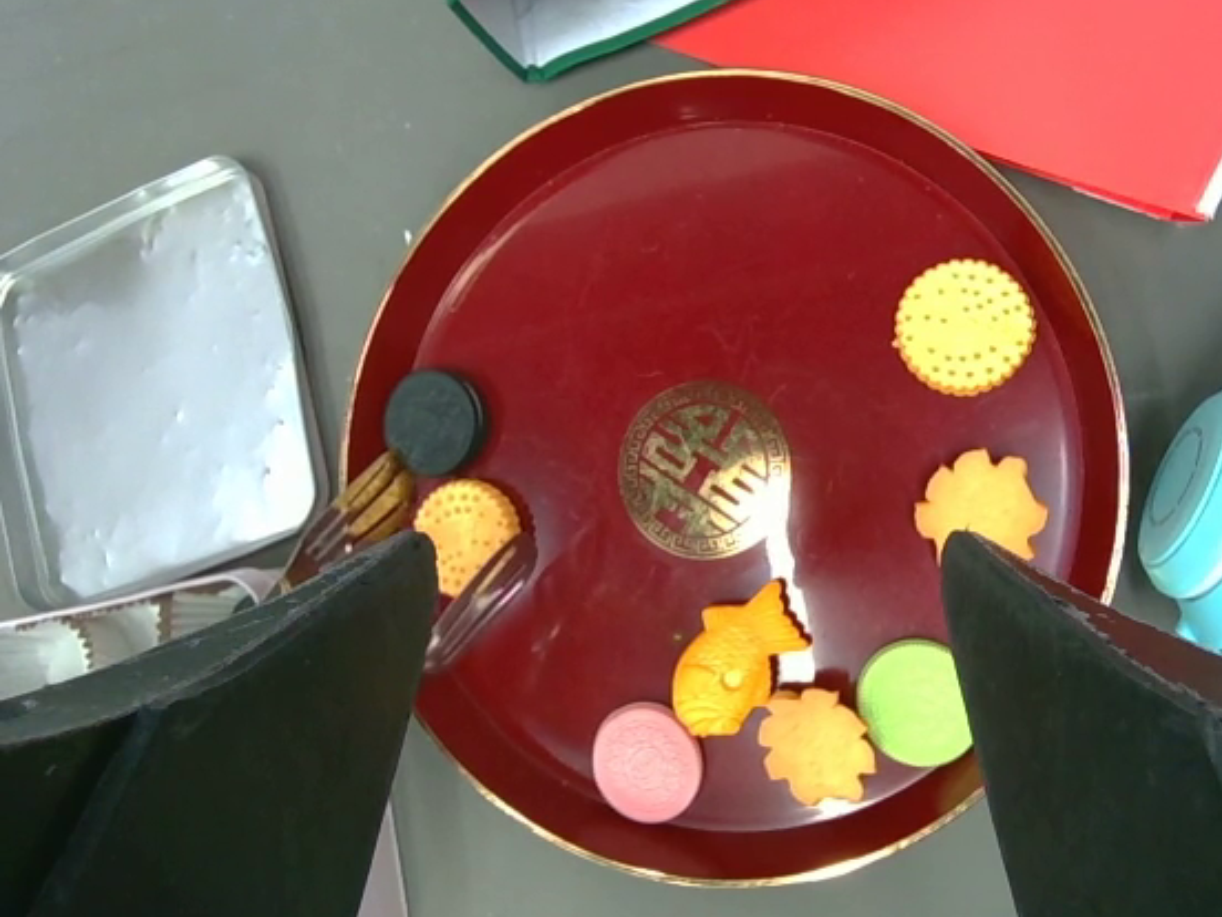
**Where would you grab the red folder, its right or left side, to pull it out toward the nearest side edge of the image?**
Right.

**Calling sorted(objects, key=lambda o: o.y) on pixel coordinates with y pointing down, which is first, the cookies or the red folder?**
The red folder.

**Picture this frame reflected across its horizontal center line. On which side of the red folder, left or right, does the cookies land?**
Left.

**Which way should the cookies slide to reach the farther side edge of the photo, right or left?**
Left.

